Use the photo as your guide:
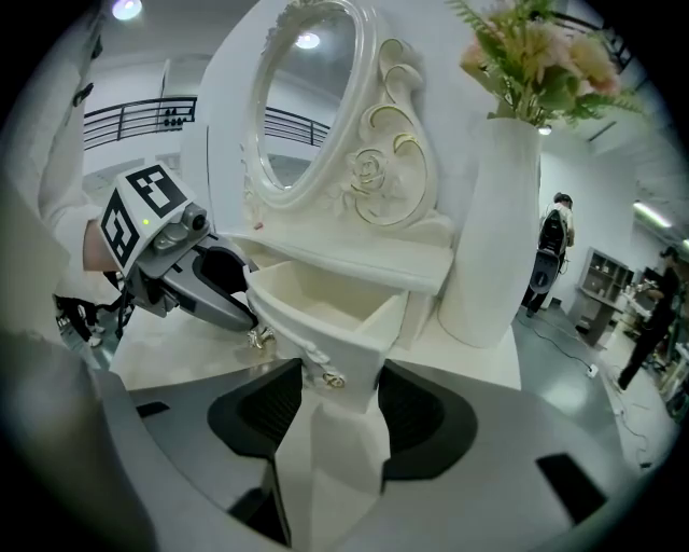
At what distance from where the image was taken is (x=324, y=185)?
0.279m

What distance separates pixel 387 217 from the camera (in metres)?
0.226

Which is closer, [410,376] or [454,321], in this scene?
[410,376]

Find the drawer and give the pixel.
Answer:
(322, 313)

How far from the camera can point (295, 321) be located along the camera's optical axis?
0.088 meters

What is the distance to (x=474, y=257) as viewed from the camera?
0.485ft

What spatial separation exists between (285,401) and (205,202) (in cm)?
194.9

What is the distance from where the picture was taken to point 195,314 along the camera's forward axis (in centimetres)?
12.6

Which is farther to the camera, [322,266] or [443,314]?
[443,314]

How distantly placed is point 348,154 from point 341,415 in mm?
336

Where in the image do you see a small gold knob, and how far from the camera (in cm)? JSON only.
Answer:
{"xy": [335, 380], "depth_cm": 8.6}

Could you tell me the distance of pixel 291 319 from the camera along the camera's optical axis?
0.294ft

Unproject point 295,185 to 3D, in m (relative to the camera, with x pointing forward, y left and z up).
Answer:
(0.321, 0.102, 0.211)

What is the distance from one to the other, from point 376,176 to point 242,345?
278 millimetres

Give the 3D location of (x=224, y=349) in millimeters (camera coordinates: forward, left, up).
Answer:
(166, 143, -83)

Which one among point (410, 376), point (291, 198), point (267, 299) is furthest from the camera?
point (291, 198)

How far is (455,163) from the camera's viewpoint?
168 millimetres

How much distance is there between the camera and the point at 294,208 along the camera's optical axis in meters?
0.352

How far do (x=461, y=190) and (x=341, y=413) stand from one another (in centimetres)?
29.0
